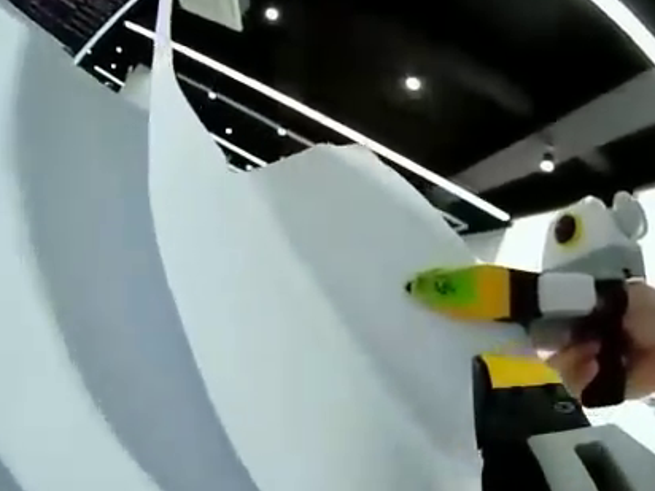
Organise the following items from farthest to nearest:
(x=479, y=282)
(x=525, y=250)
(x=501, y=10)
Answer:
1. (x=525, y=250)
2. (x=501, y=10)
3. (x=479, y=282)

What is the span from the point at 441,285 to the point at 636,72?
2520 millimetres

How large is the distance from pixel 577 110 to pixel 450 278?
9.339 ft

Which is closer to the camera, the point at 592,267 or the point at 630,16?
the point at 592,267

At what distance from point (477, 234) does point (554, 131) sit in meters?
3.598

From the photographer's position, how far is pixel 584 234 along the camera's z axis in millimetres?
180

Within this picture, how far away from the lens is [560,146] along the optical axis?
98.23 inches

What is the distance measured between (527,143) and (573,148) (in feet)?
1.594

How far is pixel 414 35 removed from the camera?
2.242 m

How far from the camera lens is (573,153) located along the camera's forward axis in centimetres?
247.3

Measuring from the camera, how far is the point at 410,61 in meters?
2.548

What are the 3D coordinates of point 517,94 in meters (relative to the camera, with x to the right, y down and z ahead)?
(1.530, -1.239, 2.226)

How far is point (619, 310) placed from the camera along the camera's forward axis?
0.486ft

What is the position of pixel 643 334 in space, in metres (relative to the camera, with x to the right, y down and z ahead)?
(0.196, 0.069, 0.140)

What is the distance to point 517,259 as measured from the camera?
4.190m

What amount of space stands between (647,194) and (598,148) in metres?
0.793

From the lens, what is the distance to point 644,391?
14.0cm

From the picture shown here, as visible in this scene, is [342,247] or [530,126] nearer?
[342,247]

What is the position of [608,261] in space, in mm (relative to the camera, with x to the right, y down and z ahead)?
(181, 17, 163)

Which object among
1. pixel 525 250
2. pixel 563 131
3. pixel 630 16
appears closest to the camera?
pixel 630 16

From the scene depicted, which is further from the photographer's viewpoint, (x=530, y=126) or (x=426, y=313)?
(x=530, y=126)

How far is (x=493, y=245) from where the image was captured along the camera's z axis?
502.3 centimetres

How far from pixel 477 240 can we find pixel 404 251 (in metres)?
6.117
